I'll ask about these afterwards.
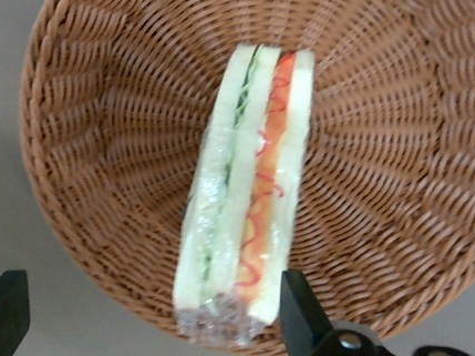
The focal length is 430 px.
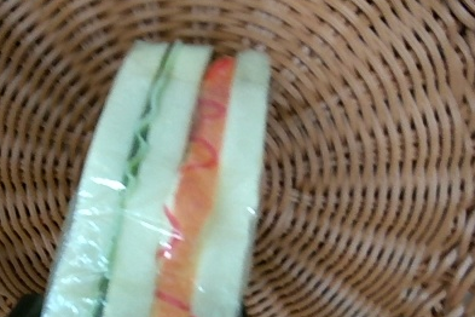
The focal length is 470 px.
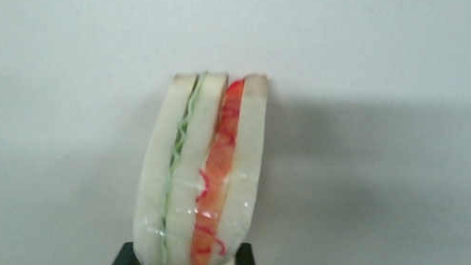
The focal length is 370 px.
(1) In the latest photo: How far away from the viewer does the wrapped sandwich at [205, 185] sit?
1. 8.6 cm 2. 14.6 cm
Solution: 2
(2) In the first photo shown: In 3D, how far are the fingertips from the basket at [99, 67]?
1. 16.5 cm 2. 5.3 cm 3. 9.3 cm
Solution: 1
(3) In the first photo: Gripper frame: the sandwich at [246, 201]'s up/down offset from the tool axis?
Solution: Up by 1.4 cm
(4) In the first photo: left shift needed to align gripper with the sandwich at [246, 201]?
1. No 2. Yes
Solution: 1
